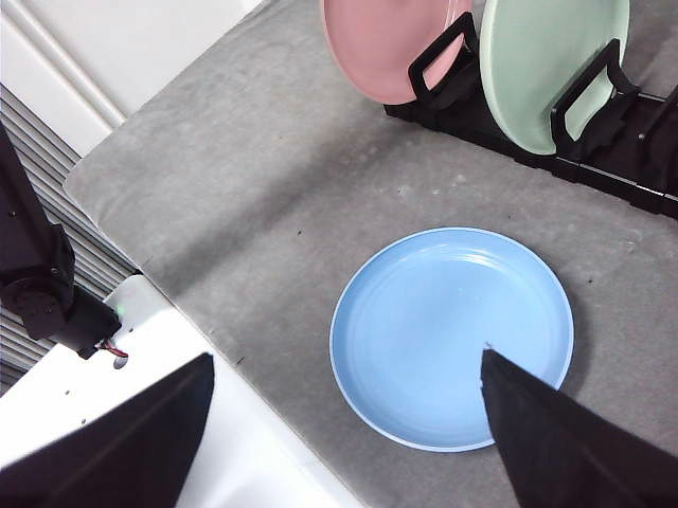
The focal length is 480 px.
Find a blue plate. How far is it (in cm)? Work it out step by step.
Pixel: (450, 339)
Edge pixels: (356, 412), (541, 259)
Size in pixels = √((541 - 356)² + (412 - 259)²) = 240 px
Physical size ≈ 19.9 cm
Distance = focal length × physical size / size in pixels = 480 × 19.9 / 240 = 39.8 cm
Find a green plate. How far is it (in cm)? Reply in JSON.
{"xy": [546, 64], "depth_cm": 44.0}
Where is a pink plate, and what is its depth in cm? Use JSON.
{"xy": [387, 36], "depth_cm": 53.0}
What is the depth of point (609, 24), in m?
0.464
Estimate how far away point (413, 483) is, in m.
0.364
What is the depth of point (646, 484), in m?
0.068
